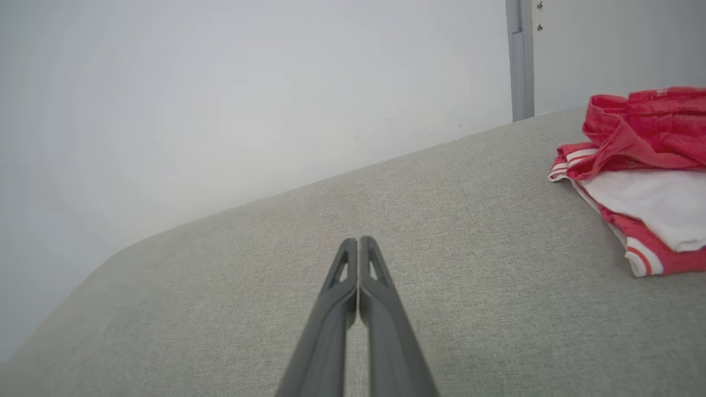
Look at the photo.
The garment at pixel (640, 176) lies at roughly 21.8cm from the camera.
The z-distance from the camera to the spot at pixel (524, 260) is 21.5cm.
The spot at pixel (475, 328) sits 19.0cm from the camera.
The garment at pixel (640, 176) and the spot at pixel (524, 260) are 12.3cm apart.
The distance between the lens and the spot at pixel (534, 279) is 20.2cm.
